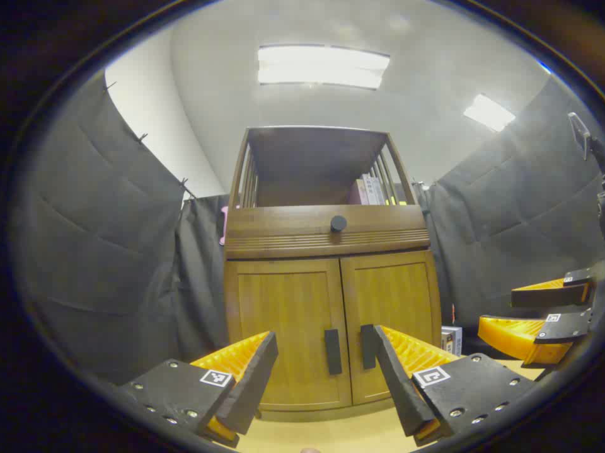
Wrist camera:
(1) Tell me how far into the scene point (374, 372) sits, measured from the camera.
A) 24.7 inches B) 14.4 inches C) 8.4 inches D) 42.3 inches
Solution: B
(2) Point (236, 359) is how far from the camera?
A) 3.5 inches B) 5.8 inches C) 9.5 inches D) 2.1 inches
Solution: A
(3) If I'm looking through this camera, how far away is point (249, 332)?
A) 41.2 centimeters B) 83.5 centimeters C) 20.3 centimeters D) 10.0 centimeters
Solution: A
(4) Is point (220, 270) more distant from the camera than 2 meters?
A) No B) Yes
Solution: A
